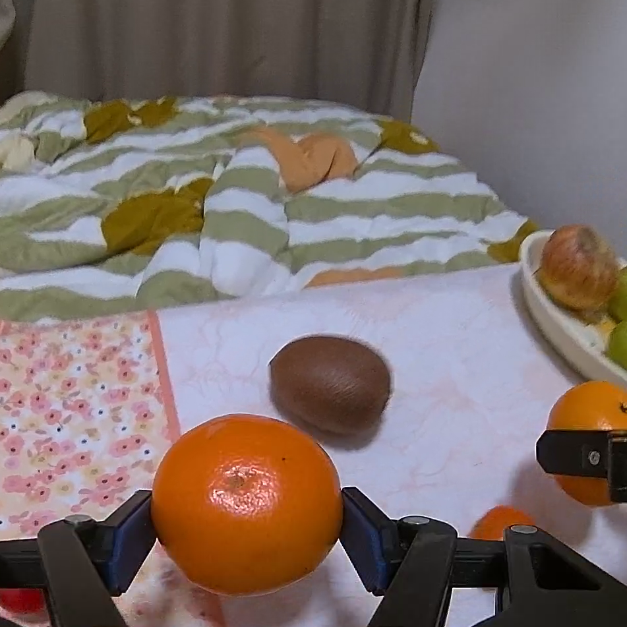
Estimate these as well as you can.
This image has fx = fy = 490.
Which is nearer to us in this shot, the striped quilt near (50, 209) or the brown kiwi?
Comparing the striped quilt with the brown kiwi, the nearer to the camera is the brown kiwi.

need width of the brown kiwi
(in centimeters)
Width-wise, the brown kiwi comes in at 6.2 centimetres.

